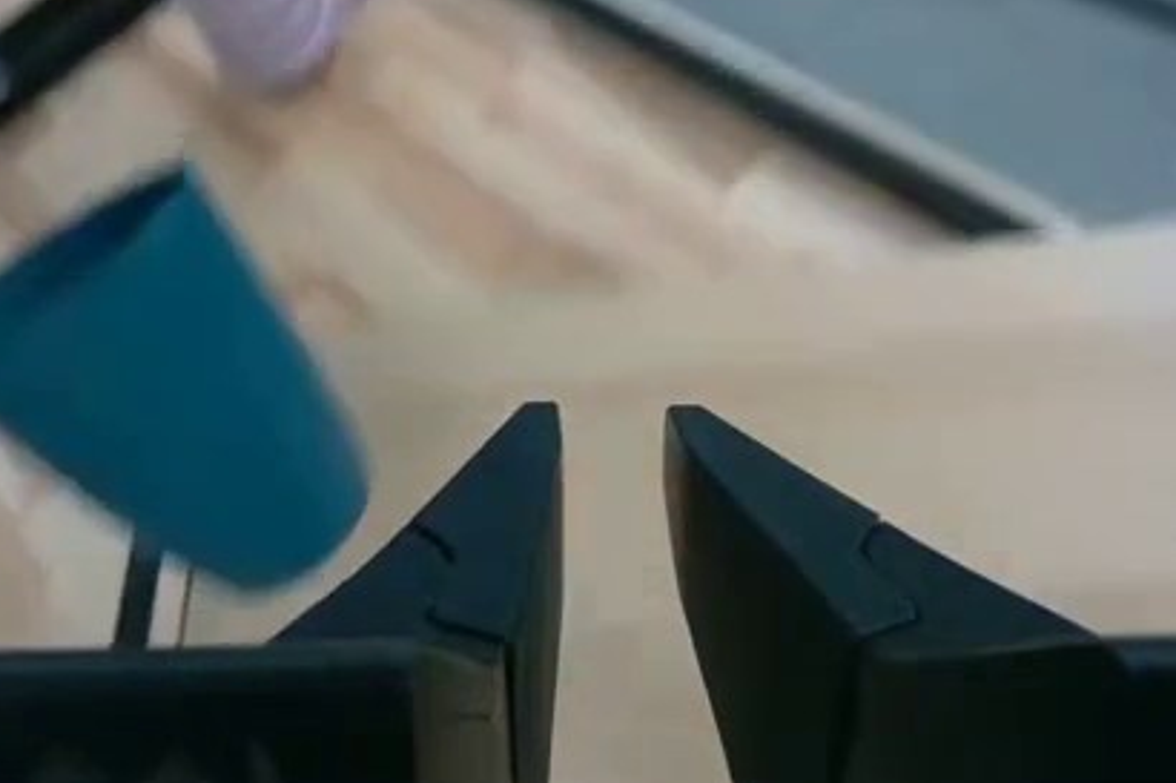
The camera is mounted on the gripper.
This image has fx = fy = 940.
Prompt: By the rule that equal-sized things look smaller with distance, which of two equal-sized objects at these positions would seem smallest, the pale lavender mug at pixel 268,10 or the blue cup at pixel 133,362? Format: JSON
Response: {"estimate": "the pale lavender mug"}

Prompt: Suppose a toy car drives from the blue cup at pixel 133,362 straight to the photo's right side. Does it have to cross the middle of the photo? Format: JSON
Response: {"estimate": "yes"}

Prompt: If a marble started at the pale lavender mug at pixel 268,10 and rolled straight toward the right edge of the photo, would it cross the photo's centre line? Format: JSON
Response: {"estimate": "yes"}

